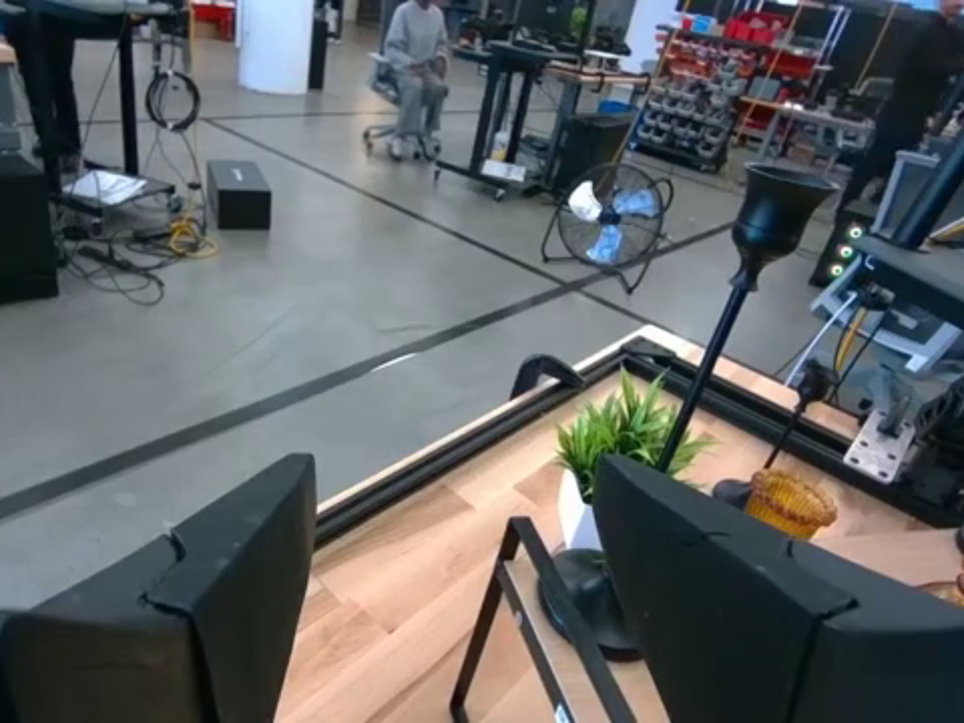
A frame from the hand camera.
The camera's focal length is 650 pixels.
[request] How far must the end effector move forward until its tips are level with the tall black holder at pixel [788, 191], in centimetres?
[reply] 32.1
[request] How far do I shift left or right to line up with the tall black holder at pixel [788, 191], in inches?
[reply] right by 9.1
